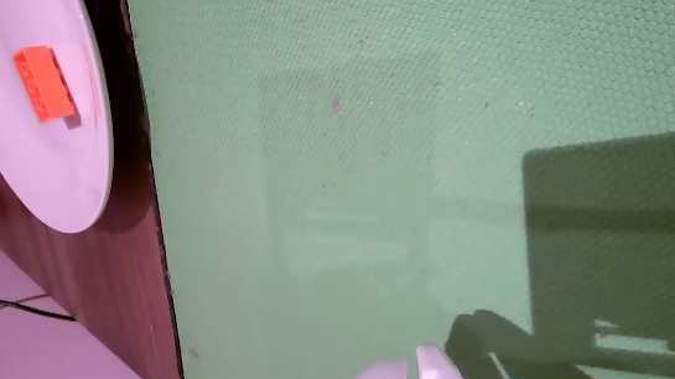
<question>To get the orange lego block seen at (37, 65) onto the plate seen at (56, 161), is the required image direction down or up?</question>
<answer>Down.</answer>
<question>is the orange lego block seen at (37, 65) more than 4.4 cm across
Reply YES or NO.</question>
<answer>NO.</answer>
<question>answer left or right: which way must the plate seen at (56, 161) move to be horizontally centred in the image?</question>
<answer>Right.</answer>
